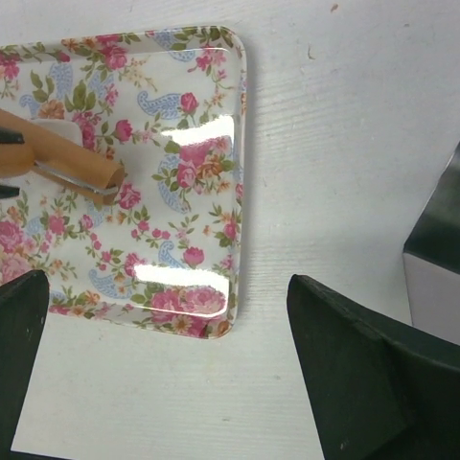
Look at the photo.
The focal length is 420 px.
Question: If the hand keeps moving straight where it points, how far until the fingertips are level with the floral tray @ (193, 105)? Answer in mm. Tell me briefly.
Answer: Roughly 170 mm.

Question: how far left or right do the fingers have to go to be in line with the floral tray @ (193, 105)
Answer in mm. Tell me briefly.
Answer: About 16 mm to the right, I think.

